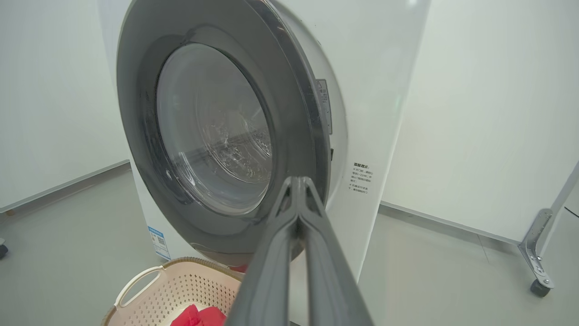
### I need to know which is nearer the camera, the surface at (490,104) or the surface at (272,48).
In this photo, of the surface at (490,104) and the surface at (272,48), the one closer to the camera is the surface at (272,48).

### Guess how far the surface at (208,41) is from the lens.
Measured from the camera, the surface at (208,41) is 0.296 meters away.

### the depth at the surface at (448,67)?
Seen from the camera, the surface at (448,67) lies at a depth of 0.661 meters.

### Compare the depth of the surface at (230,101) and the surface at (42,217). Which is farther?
Checking the surface at (230,101) against the surface at (42,217), the farther from the camera turns out to be the surface at (42,217).

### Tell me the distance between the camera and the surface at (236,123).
The distance between the lens and the surface at (236,123) is 0.410 meters.

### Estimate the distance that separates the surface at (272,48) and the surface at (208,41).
As the crow flies, the surface at (272,48) to the surface at (208,41) is 0.117 meters.

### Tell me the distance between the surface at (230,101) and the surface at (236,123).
The vector from the surface at (230,101) to the surface at (236,123) has a length of 0.041 meters.

